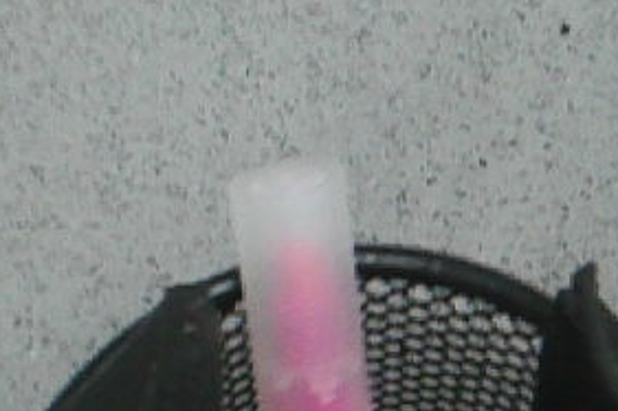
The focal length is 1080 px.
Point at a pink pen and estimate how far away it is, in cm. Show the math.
Pixel: (289, 207)
Opposite edges: (259, 402), (368, 389)
Size in pixels = sqrt((368 - 259)^2 + (402 - 389)^2) = 110 px
Actual size: about 1.5 cm
Distance = focal length * actual size / size in pixels = 1080 * 1.5 / 110 = 14.7 cm
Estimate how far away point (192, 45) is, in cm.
31.6
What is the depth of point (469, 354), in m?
0.158
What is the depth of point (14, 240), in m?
0.267
